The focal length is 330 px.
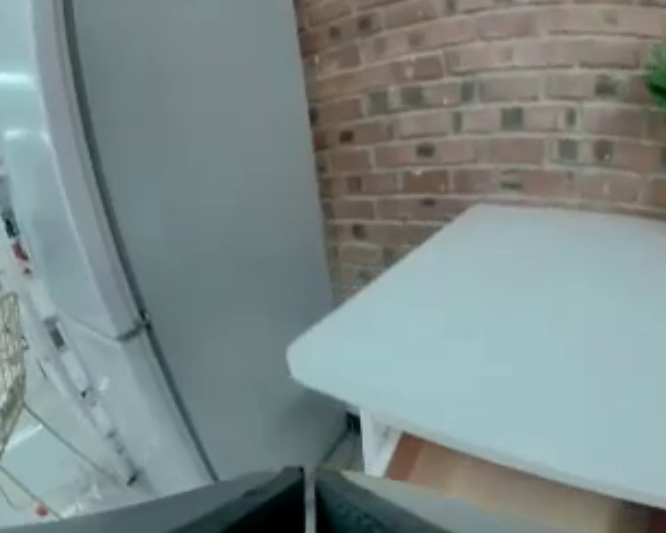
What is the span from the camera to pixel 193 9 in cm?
46.7

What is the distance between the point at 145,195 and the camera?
436 millimetres

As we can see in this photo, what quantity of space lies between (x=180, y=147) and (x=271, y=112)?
0.798 ft

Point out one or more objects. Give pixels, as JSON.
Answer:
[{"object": "table", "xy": [653, 361]}]

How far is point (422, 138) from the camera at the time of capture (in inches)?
27.71

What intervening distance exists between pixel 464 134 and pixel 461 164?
0.063 metres

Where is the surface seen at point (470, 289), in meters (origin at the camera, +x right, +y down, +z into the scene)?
(0.140, 0.021, 0.325)

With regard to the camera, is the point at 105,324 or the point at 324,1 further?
the point at 324,1

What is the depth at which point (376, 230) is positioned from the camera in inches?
33.08

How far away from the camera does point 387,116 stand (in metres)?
0.726

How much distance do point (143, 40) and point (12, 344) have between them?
0.704m

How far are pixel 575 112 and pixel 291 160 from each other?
57.4 centimetres

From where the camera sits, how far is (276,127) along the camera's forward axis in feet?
2.198

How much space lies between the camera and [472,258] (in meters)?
0.400

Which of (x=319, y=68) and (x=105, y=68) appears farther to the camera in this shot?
(x=319, y=68)

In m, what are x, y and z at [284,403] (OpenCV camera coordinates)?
(-0.116, 0.333, 0.758)

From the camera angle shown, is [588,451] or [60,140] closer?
[588,451]

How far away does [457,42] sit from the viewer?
1.954 feet
